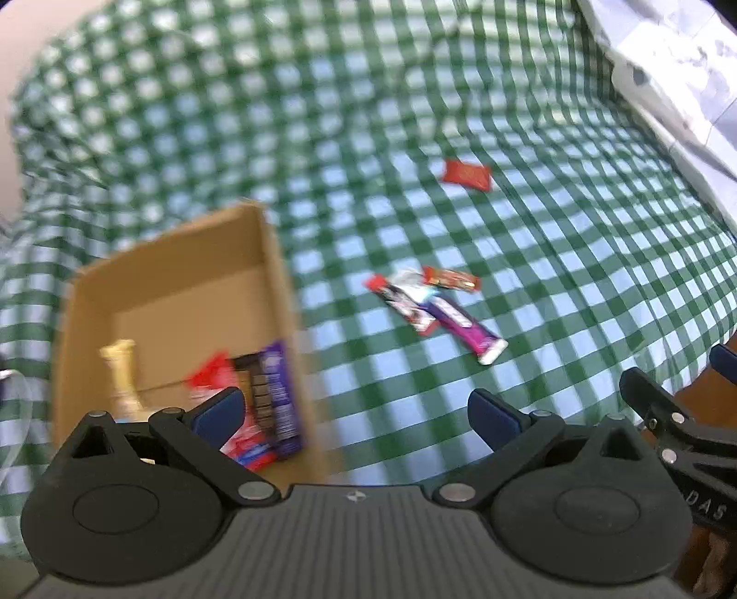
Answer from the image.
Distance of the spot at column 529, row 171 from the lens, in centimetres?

50.7 cm

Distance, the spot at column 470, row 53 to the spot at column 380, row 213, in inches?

15.8 in

